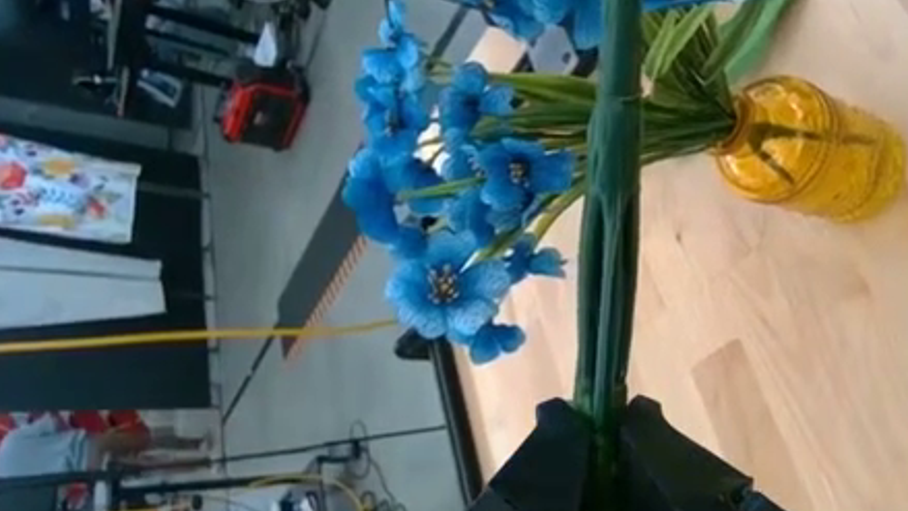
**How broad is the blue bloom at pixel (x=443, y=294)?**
3.1 centimetres

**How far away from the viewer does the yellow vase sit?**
32.4 centimetres

